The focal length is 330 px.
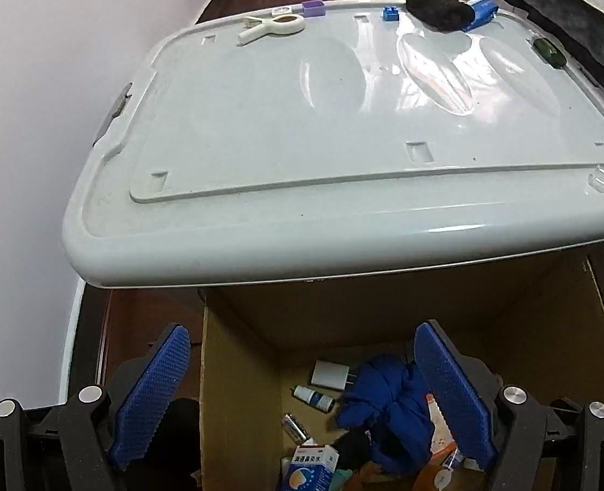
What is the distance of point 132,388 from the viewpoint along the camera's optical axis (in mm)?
75

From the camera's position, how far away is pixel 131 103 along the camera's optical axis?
13.38 inches

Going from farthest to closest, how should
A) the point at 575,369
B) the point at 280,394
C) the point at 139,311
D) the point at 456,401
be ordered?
the point at 139,311 → the point at 280,394 → the point at 575,369 → the point at 456,401

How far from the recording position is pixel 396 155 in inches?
9.88

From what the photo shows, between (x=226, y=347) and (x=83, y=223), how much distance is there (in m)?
0.172

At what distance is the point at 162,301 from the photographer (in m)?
0.617

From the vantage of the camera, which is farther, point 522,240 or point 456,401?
point 522,240

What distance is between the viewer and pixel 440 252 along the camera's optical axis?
209mm

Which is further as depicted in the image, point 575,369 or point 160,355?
point 575,369

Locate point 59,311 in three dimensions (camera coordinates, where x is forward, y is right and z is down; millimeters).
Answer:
(470, -432, 120)

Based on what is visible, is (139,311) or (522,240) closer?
(522,240)

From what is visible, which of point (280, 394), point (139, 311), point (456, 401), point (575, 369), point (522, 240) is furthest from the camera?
point (139, 311)

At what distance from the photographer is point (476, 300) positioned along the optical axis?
36.8cm

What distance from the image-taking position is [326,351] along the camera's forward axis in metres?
0.498

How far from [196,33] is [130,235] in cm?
38.3

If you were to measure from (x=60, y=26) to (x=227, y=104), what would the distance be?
502 millimetres

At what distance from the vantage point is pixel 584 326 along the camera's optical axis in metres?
0.230

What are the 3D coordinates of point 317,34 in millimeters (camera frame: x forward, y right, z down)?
(375, 21, -277)

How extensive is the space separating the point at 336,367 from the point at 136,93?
475 millimetres

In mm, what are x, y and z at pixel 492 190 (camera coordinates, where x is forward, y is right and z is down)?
(225, 147, -42)

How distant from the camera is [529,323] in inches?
13.31

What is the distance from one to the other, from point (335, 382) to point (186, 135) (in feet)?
1.279

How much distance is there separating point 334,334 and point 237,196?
26.0 cm
